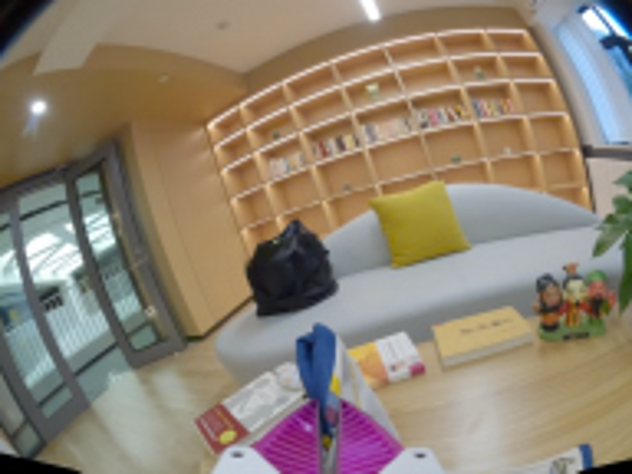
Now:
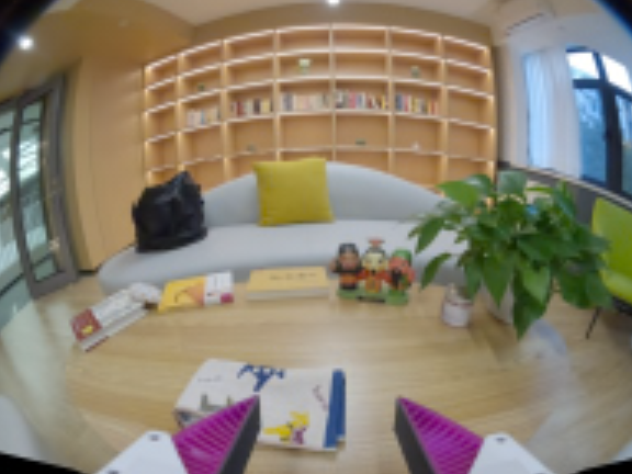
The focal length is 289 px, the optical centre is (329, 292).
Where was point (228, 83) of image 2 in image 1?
[303, 125]
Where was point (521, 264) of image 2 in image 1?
out of view
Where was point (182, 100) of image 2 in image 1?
[260, 150]
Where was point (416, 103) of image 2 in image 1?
[492, 105]
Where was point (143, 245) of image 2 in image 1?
[265, 308]
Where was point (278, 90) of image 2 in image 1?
[357, 122]
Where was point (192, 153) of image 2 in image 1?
[286, 203]
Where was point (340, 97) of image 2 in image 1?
[420, 116]
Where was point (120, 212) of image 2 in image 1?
[222, 274]
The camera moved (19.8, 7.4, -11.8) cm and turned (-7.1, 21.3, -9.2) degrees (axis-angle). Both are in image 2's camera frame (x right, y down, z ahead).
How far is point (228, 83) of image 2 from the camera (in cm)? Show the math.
Same point in image 1: (303, 125)
Lens distortion: too large to triangulate
Estimated depth: about 224.3 cm
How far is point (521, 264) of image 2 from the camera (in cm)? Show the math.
Same point in image 1: out of view, so can't triangulate
Estimated depth: about 39.7 cm
